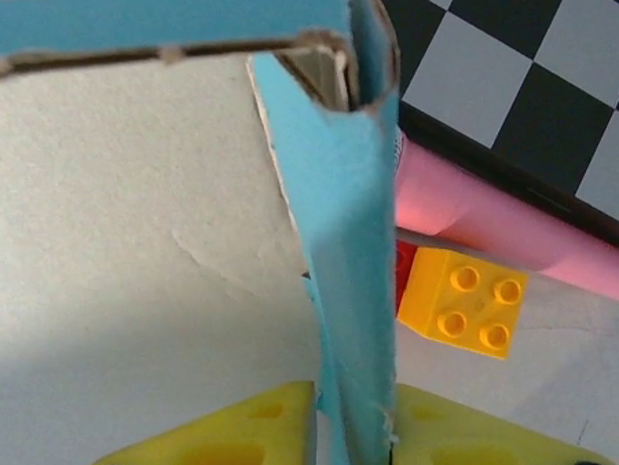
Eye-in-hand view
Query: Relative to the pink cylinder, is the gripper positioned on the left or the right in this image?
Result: left
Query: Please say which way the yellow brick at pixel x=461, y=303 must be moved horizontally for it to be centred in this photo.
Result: left
